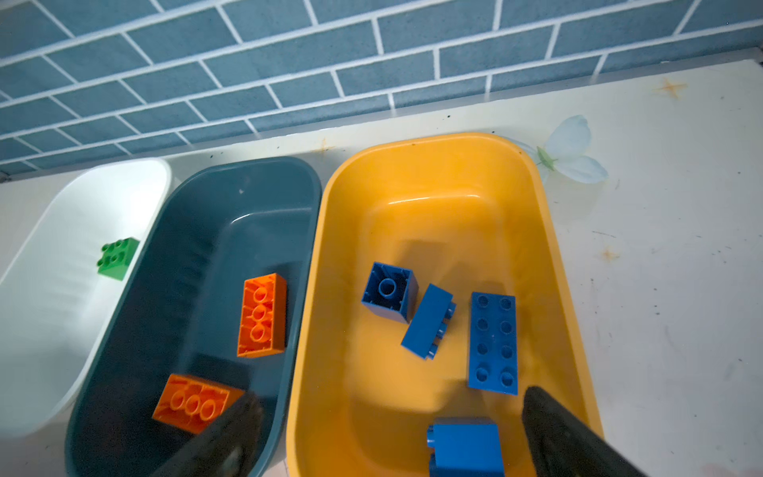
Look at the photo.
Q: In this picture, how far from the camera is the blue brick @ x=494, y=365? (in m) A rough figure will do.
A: 0.19 metres
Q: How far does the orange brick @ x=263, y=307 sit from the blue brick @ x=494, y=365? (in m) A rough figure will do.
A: 0.19 metres
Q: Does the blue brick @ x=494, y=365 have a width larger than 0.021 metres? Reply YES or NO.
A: YES
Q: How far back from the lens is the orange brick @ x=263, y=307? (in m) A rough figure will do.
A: 0.24 metres
